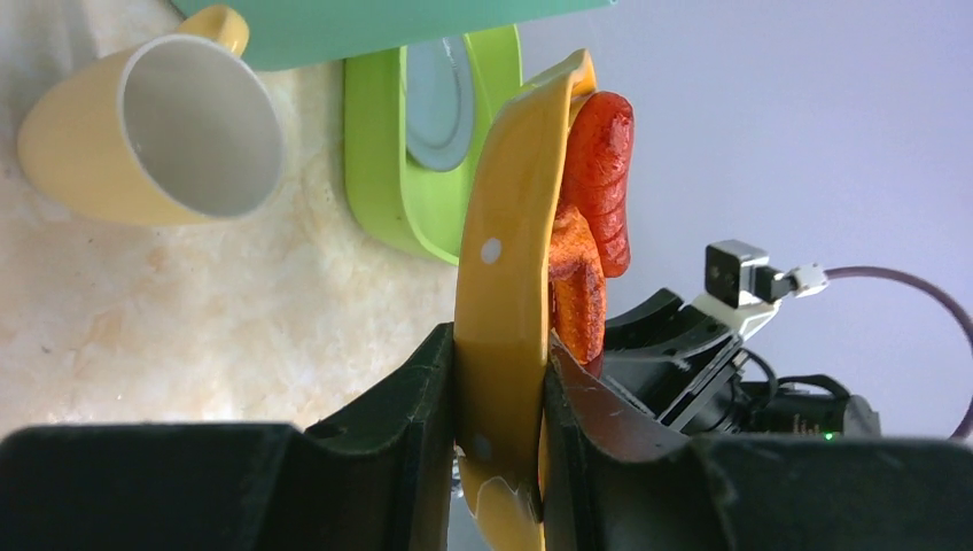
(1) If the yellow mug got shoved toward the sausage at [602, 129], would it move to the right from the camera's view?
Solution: Yes
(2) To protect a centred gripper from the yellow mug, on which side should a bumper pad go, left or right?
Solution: Left
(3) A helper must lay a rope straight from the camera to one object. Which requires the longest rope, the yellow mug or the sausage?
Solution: The yellow mug
